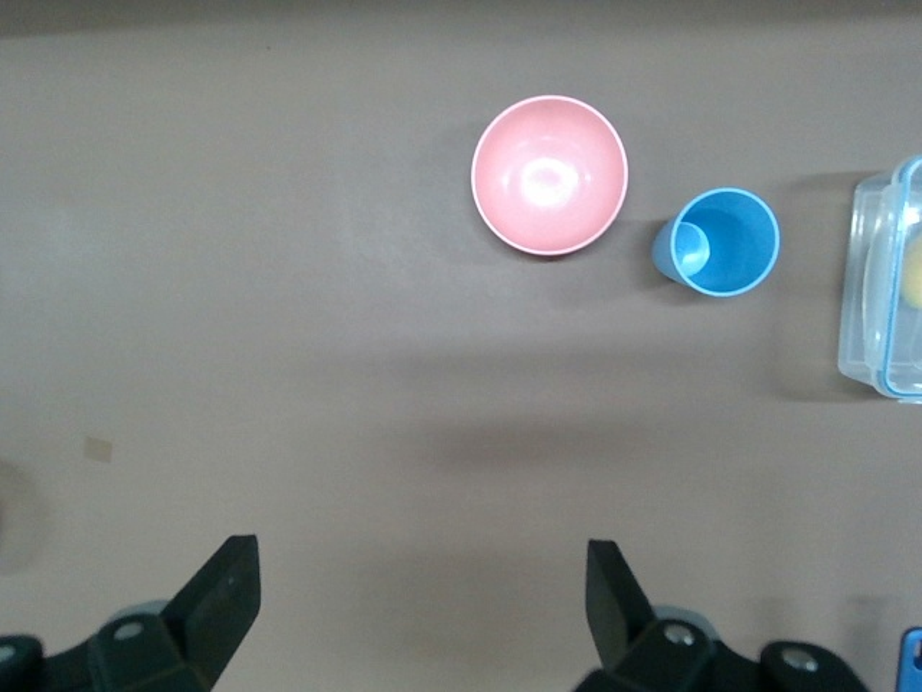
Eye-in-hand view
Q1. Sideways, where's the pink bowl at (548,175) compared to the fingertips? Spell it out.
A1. Right: nine centimetres.

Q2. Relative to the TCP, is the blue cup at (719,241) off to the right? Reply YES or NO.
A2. YES.

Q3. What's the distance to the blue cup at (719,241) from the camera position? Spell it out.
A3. Fifty-one centimetres.

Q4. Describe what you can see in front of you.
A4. A pink bowl and a blue cup, which is tilted in view, are on a plain greyish surface, with a clear, blue-rimmed plastic container partly in view at the right edge and something pale yellow inside it. My two dark gripper fingers show along the bottom, and a bit of a blue object is visible in the lower right corner.

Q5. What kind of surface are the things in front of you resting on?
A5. A plain, smooth greyish surface

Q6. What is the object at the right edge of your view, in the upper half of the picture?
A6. It's a clear plastic container with a light blue rim, only partly in view.

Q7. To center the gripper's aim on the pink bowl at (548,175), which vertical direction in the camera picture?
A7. Up.

